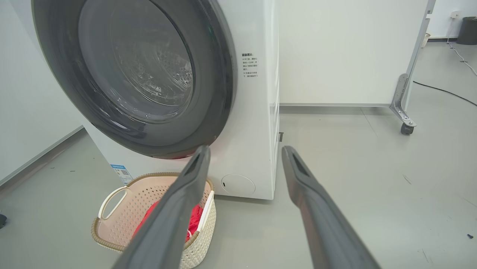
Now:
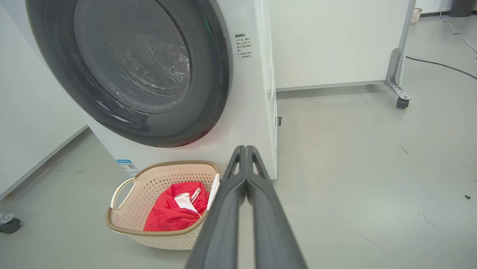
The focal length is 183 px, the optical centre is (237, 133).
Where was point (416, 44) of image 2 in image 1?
[422, 69]
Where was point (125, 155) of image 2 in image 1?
[120, 161]
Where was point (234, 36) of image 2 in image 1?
[240, 55]
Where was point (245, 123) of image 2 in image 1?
[245, 141]
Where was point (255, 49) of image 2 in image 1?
[261, 69]
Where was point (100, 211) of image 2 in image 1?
[88, 219]
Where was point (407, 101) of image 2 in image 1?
[411, 127]
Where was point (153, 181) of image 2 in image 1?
[146, 190]
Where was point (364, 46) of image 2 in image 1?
[372, 69]
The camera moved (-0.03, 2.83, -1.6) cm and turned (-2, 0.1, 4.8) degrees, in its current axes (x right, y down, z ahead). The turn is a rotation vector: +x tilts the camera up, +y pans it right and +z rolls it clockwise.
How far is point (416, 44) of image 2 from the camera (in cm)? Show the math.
Same point in image 1: (422, 69)
Lens distortion: too large to triangulate
Estimated depth ≈ 145.7 cm
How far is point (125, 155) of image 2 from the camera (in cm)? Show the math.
Same point in image 1: (120, 161)
Lens distortion: small
Corrected for the turn = (120, 161) rotated by (2, -0.1, -4.8) degrees = (123, 164)
Parallax in y = 164 - 155 = 9 px, too small to triangulate
Estimated depth ≈ 63.0 cm
